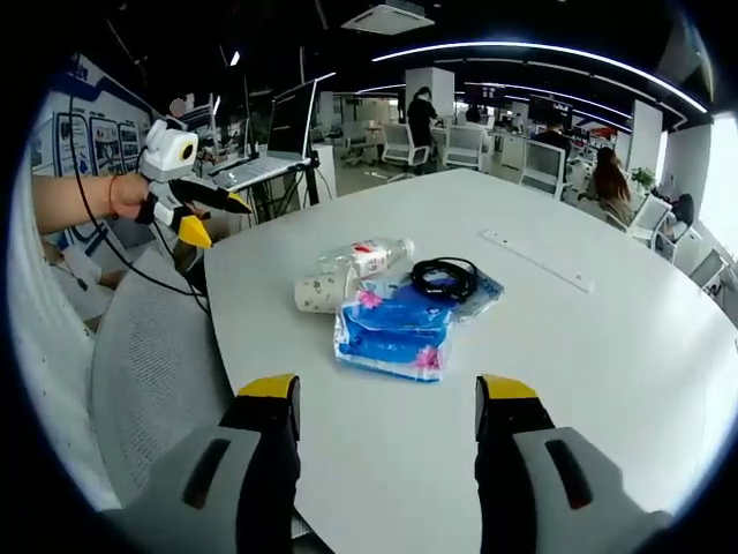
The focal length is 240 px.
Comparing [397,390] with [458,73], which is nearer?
[397,390]

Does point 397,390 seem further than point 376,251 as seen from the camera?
No

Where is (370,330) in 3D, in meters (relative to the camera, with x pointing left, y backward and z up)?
(0.013, -0.284, -0.072)

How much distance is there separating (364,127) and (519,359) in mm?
5385

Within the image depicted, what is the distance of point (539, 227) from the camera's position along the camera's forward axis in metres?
0.585

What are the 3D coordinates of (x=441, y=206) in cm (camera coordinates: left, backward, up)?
(-17.7, -69.1, 19.1)

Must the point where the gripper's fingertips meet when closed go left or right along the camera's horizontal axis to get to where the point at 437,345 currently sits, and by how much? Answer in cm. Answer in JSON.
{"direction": "right", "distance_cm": 5.5}

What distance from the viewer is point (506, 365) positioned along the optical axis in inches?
10.56

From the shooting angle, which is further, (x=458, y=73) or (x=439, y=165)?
(x=458, y=73)

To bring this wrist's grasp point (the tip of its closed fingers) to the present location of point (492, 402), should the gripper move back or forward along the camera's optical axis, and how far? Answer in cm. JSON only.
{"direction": "back", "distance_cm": 5.3}

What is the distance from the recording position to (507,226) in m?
0.583

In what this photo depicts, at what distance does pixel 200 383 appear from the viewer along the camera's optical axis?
0.776 feet

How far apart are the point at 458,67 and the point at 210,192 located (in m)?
6.540

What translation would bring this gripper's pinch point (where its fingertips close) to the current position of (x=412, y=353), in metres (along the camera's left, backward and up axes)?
(-0.025, -0.147, -0.044)

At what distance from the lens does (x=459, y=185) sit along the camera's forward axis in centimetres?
87.4

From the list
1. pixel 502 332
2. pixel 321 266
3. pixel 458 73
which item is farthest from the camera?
pixel 458 73

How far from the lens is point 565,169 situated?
1.675 metres

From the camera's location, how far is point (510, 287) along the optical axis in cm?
38.9

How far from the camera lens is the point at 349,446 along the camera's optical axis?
0.658 ft

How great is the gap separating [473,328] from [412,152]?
3006mm

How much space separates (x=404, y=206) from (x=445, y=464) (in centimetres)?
64.1

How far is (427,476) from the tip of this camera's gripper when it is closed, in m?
0.155

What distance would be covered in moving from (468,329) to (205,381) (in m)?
0.385

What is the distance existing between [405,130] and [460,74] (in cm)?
375.4

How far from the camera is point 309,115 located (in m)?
0.547

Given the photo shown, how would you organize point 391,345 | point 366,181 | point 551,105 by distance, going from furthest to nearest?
point 366,181 > point 551,105 > point 391,345

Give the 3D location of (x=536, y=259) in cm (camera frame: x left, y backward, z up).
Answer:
(-34.3, -46.0, 2.4)
